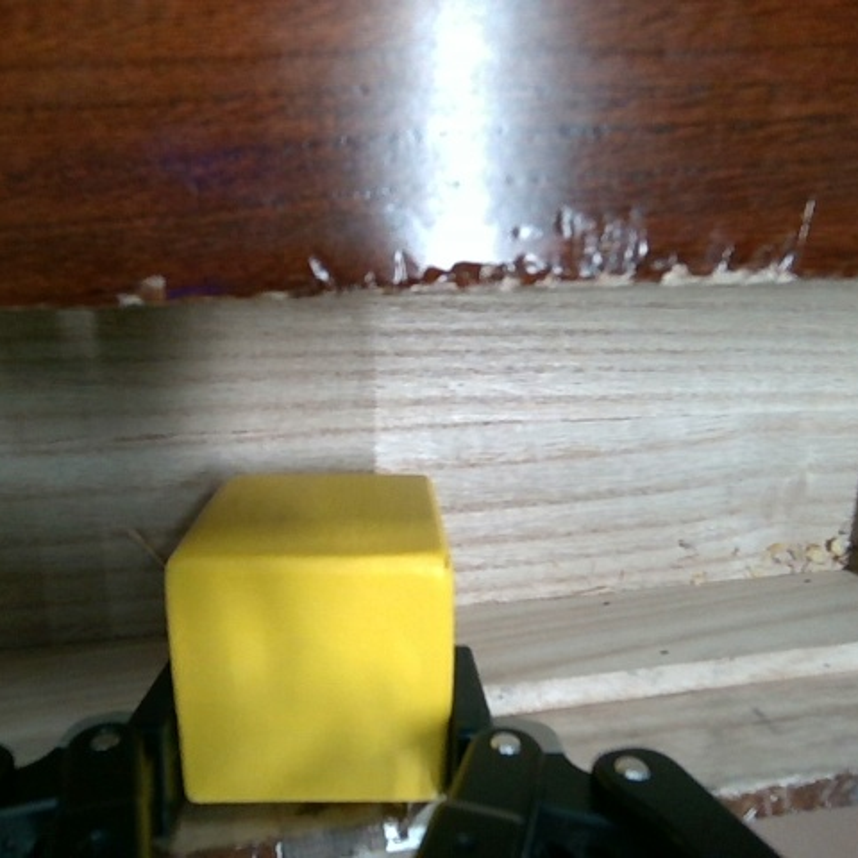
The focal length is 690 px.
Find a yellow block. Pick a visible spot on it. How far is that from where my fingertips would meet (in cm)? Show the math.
Where the fingertips would meet: at (328, 683), depth ≈ 16.4 cm
Yellow block: at (311, 580), depth ≈ 11.4 cm
Forward = object depth − fingertip depth = 11.4 − 16.4 = -5.0 cm
Right of the fingertips ≈ 0.0 cm
Down from the fingertips ≈ -3.5 cm
Total distance = √(forward² + right² + down²) = √((-5.0)² + 0.0² + (-3.5)²) = 6.1 cm
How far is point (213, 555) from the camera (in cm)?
11.5
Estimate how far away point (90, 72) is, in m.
0.08
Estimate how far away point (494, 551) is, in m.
0.19
